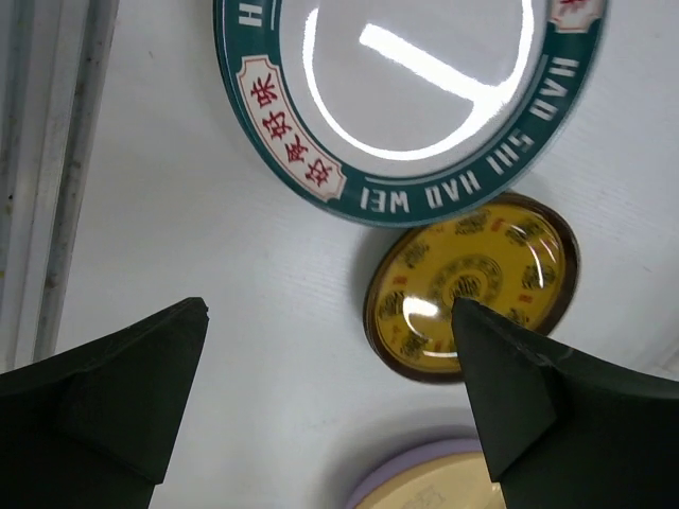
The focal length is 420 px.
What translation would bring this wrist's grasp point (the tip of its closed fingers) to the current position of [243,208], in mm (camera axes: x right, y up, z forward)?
(-50, 46, 84)

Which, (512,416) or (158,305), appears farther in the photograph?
(158,305)

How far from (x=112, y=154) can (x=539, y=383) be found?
0.697 ft

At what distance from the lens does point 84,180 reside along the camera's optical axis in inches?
8.27

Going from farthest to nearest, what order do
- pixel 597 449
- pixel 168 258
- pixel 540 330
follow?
pixel 540 330
pixel 168 258
pixel 597 449

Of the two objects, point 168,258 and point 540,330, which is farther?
point 540,330

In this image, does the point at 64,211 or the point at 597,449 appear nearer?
the point at 597,449

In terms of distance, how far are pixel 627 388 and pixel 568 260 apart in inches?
9.45

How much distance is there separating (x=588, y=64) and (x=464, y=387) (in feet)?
0.838

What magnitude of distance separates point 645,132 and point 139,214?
31.2 centimetres

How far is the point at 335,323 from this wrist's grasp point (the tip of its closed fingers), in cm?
14.3

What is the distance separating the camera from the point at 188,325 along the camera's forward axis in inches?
5.31

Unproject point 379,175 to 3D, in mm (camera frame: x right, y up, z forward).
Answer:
(20, 45, 222)

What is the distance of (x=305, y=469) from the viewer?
366mm

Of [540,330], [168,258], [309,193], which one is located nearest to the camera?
[309,193]

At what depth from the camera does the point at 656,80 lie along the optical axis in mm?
246

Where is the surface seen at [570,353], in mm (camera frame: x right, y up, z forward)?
(50, -21, 91)

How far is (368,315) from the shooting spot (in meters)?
0.266

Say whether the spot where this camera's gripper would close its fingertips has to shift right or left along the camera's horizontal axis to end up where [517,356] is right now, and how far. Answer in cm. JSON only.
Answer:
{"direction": "right", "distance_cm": 4.6}

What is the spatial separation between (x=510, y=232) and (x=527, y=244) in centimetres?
1.7

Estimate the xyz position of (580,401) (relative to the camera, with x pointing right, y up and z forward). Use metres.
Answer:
(0.041, -0.024, 0.071)

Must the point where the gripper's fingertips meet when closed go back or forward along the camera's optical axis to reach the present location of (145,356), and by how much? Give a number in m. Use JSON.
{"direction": "back", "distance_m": 0.043}

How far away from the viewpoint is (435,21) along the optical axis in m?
0.200

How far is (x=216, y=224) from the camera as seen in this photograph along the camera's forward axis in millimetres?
235

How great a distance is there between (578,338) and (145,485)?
0.354 meters

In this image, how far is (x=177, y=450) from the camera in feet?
1.053

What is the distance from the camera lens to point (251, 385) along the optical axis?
0.303 m
